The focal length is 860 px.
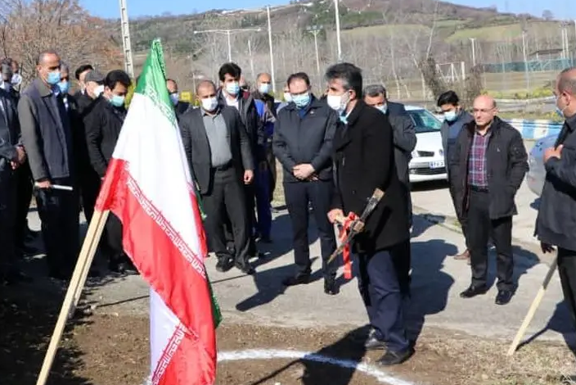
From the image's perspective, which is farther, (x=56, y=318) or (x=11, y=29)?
(x=11, y=29)

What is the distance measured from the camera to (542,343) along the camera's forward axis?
22.5 feet

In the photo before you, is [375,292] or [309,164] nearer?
[375,292]

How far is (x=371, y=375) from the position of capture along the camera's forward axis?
6.16 metres

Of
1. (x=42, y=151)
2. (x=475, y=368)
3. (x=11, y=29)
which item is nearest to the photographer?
(x=475, y=368)

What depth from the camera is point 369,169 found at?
6368mm

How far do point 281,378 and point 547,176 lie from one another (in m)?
2.26

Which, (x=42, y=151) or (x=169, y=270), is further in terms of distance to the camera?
(x=42, y=151)

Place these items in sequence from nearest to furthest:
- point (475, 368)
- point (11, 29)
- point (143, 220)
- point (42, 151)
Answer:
point (143, 220)
point (475, 368)
point (42, 151)
point (11, 29)

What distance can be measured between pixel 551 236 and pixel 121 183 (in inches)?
116

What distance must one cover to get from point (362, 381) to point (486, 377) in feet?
2.82

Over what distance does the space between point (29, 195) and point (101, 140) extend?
4.05 feet

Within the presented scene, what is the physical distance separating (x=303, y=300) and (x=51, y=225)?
256 centimetres

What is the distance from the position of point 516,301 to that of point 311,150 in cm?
236

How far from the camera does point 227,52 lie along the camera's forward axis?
2963 inches

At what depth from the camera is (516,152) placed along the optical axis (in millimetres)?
8255

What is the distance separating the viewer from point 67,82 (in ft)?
34.2

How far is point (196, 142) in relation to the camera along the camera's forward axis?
29.4 feet

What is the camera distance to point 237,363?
633 cm

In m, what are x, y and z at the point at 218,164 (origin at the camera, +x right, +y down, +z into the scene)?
(-0.72, -0.29, 8.90)

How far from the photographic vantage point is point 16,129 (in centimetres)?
851

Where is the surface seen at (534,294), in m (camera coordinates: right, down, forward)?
(2.31, 0.95, 8.38)

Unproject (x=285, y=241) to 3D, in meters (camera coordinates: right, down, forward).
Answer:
(-0.04, 0.63, 11.22)
